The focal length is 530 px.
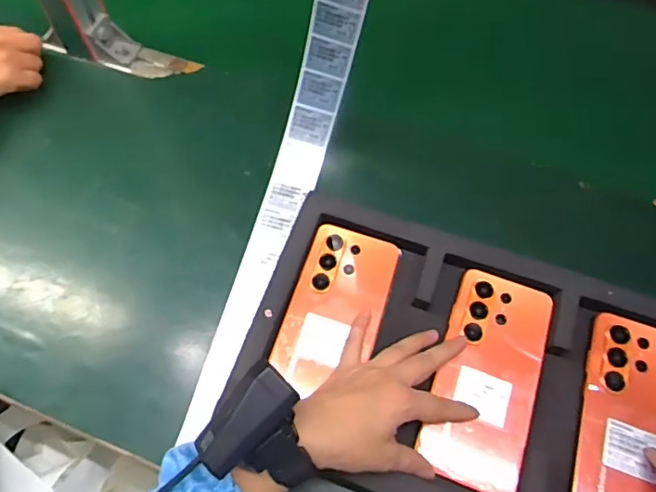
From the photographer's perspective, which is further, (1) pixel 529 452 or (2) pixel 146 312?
(2) pixel 146 312

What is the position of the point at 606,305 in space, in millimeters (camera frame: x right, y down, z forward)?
(235, 50, 464)

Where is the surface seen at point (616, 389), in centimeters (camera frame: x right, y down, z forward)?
(23.0, 11.4, 44.1)

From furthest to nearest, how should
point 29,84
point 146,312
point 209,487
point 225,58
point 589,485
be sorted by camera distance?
point 225,58
point 29,84
point 146,312
point 589,485
point 209,487

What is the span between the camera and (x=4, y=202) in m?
0.52

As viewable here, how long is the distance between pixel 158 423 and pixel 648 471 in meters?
0.38

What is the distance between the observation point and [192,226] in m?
0.52

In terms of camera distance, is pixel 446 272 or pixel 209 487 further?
pixel 446 272

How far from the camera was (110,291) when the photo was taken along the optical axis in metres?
0.48

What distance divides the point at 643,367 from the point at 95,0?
636mm

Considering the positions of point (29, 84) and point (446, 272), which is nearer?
point (446, 272)

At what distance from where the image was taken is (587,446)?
0.43 m

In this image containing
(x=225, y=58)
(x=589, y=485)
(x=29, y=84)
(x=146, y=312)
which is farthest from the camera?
(x=225, y=58)

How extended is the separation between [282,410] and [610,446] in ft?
0.87

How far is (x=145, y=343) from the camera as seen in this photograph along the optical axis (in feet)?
1.53

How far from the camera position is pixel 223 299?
1.585ft

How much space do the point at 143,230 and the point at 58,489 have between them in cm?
30.1

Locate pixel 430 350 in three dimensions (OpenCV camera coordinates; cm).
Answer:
(8.2, 8.4, 43.8)

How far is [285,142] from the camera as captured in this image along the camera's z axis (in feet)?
1.76

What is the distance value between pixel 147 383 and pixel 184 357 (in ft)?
0.12

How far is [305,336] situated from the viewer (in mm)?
454

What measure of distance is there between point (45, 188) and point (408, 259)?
0.37m

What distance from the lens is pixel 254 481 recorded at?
0.35 m
